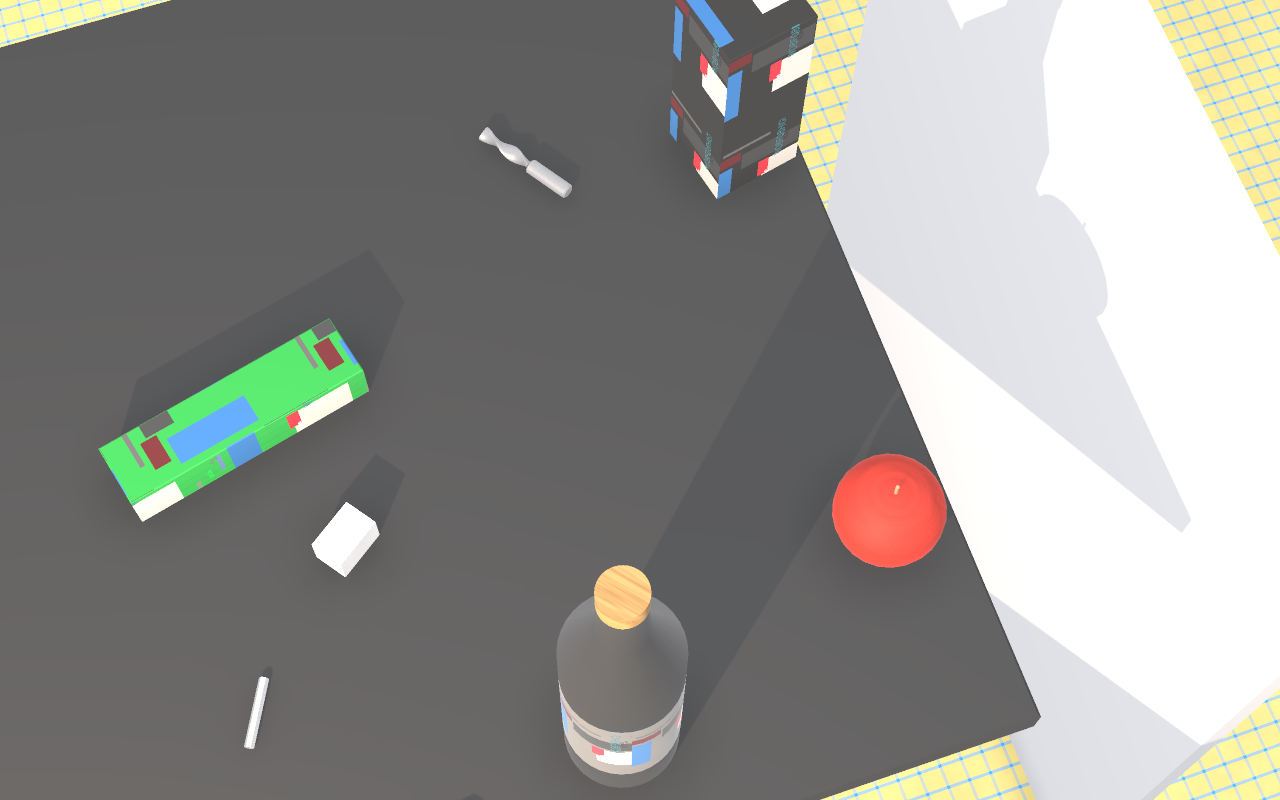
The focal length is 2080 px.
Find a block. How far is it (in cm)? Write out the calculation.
Location: (345, 539)
Opposite edges: (326, 563), (365, 515)
Apparent span = √((365 − 326)² + (563 − 515)²) = 62 px
Real span ≈ 4.1 cm
Distance = focal length × real span / apparent span = 2080 × 4.1 / 62 = 137.5 cm
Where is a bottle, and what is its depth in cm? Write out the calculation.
Location: (622, 681)
Opposite edges: (558, 676), (685, 676)
Apparent span = 685 − 558 = 127 px
Real span ≈ 7.2 cm
Distance = focal length × real span / apparent span = 2080 × 7.2 / 127 = 117.9 cm
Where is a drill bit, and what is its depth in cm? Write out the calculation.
Location: (530, 166)
Opposite edges: (482, 132), (569, 192)
Apparent span = √((569 − 482)² + (192 − 132)²) = 106 px
Real span ≈ 8.2 cm
Distance = focal length × real span / apparent span = 2080 × 8.2 / 106 = 160.9 cm
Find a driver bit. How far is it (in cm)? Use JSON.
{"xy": [256, 712], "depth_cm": 136.2}
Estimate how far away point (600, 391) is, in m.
1.459
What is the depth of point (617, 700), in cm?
116.9
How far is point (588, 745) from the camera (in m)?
1.268
